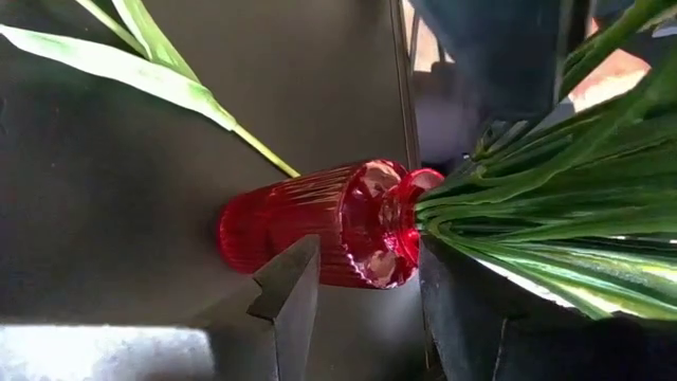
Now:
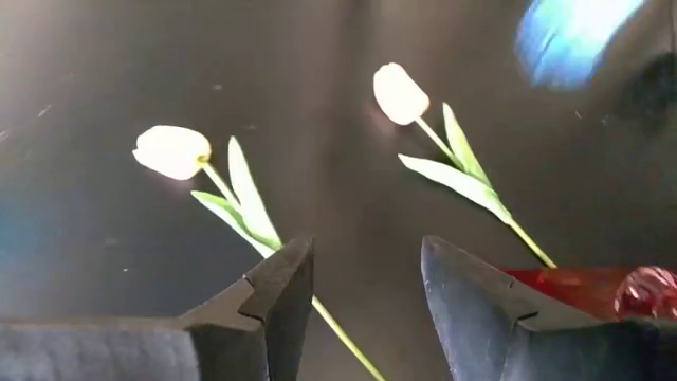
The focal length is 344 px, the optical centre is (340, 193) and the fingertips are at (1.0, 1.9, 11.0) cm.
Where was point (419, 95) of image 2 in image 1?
out of view
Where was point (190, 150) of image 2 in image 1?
out of view
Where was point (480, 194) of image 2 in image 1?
[182, 92]
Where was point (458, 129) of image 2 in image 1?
out of view
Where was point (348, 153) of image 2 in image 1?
out of view
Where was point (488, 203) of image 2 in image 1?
[198, 105]
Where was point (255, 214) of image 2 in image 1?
out of view
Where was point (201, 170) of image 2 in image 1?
out of view
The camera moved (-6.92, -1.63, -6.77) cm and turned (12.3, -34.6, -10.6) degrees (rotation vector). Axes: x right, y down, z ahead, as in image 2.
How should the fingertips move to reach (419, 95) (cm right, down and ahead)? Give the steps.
In image 1: out of view, so can't triangulate
Depth ≈ 27.4 cm
Right of the camera = (x - centre x) × depth / focal length = (419 - 340) × 27.4 / 344 = 6.3 cm
Down from the camera = (y - centre y) × depth / focal length = (95 - 193) × 27.4 / 344 = -7.8 cm
Offset = (right, down, depth) - fingertips = (6.3, -7.8, 27.4) - (1.0, 1.9, 11.0) = (5.3, -9.7, 16.4) cm
If I closed now, would that point be between the fingertips? no
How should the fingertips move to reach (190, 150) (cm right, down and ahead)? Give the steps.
In image 1: out of view, so can't triangulate
Depth ≈ 24.5 cm
Right of the camera = (x - centre x) × depth / focal length = (190 - 340) × 24.5 / 344 = -10.7 cm
Down from the camera = (y - centre y) × depth / focal length = (150 - 193) × 24.5 / 344 = -3.1 cm
Offset = (right, down, depth) - fingertips = (-10.7, -3.1, 24.5) - (1.0, 1.9, 11.0) = (-11.7, -5.0, 13.5) cm
If I closed now, would that point be between the fingertips? no
